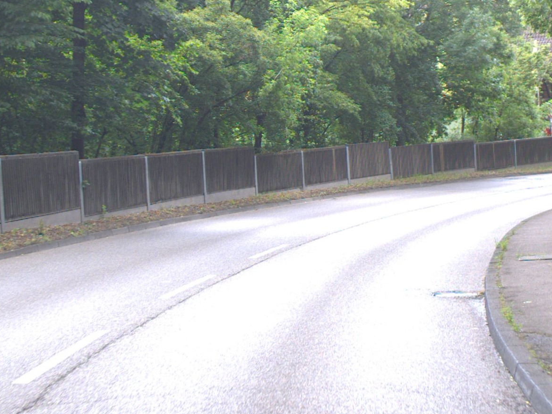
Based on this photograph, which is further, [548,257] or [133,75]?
[133,75]

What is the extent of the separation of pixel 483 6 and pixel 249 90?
16230mm

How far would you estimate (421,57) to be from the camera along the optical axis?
5090cm

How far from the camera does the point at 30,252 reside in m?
22.6

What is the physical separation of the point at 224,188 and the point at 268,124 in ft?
23.4

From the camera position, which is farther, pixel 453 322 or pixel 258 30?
pixel 258 30

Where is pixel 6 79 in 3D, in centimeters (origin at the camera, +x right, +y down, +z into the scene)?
(-474, -224, 2839)

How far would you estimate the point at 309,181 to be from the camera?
4241 cm

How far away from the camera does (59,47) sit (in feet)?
89.7

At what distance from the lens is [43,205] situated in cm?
2504

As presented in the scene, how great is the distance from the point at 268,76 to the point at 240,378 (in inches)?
1121

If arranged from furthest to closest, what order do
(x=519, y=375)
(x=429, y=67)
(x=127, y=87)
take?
(x=429, y=67)
(x=127, y=87)
(x=519, y=375)

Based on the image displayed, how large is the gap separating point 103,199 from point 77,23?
6310 mm

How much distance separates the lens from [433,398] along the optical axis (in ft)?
34.3

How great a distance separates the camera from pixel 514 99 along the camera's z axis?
195 feet

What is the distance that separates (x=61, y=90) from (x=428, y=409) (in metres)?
20.0

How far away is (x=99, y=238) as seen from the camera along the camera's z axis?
26.0 meters

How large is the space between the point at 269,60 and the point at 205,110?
2358 mm

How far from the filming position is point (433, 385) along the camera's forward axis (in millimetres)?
10784

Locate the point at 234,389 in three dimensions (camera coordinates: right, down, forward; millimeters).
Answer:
(-269, 1169, 10478)

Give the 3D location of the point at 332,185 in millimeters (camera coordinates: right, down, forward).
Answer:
(1533, -598, 44338)

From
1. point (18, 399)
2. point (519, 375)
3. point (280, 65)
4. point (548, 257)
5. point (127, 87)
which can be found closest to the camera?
point (18, 399)
